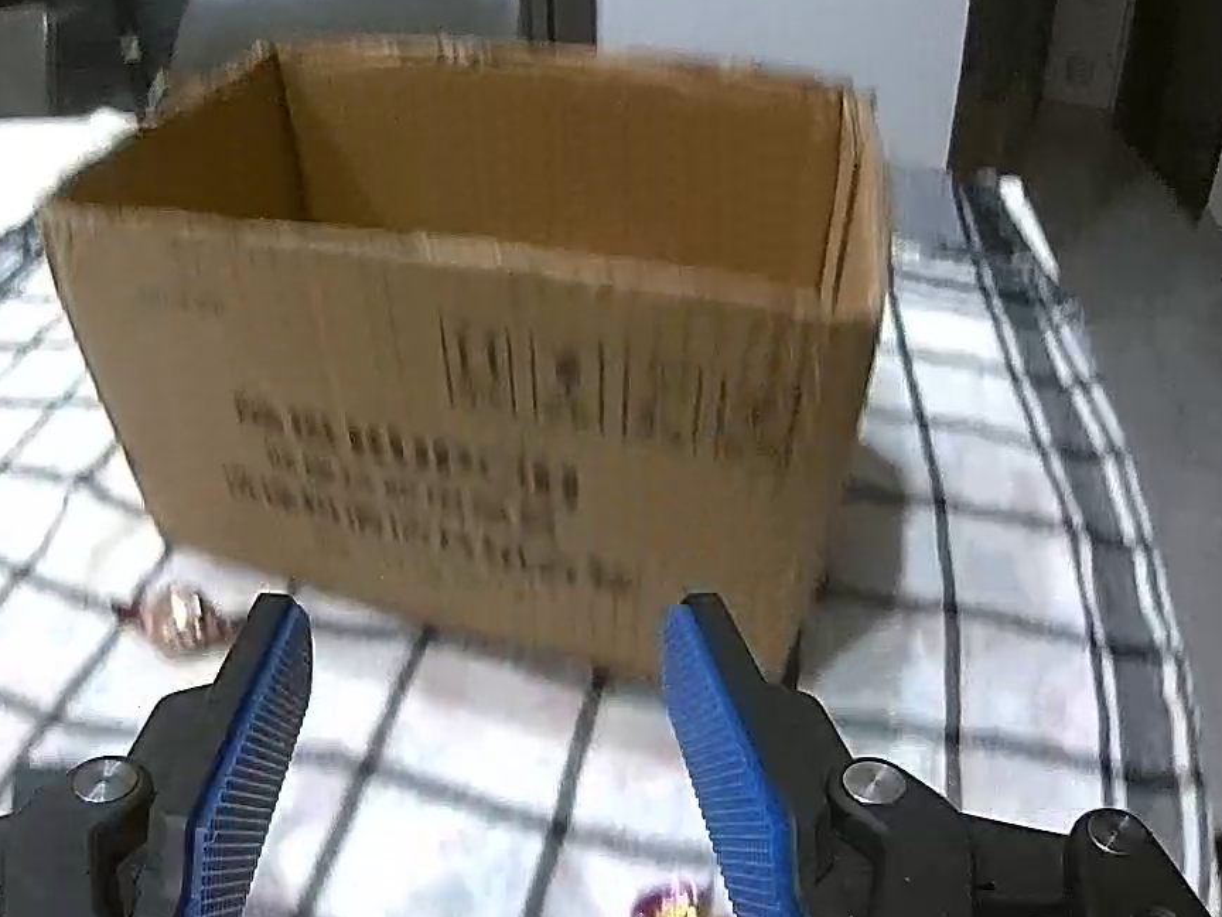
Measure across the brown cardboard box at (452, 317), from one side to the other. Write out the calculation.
Physical size ≈ 20.2 cm
Edge pixels: (406, 613), (496, 47)
Apparent size = sqrt((496 - 406)^2 + (613 - 47)^2) = 573 px
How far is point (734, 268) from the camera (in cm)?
32.1
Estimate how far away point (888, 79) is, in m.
1.21
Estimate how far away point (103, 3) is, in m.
1.71
